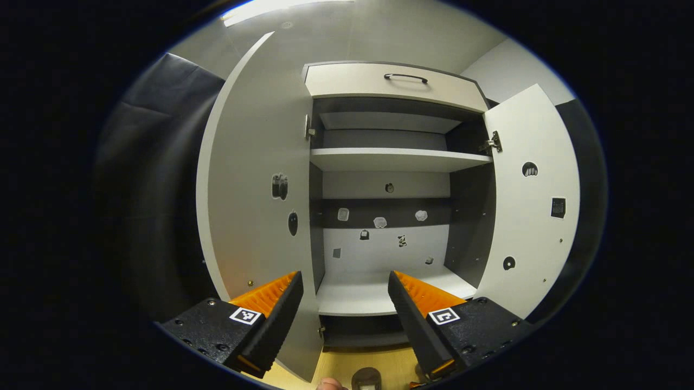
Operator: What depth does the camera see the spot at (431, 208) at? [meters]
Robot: The depth is 0.582 meters.
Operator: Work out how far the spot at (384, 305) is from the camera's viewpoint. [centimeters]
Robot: Close to 38.0 centimeters.
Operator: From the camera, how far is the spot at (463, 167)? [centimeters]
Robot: It's about 44.5 centimeters away.
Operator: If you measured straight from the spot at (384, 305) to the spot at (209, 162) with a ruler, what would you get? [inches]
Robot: Best guess: 19.7 inches.
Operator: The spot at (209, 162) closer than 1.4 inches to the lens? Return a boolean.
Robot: false
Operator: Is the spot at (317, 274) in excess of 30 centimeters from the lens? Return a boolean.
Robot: true
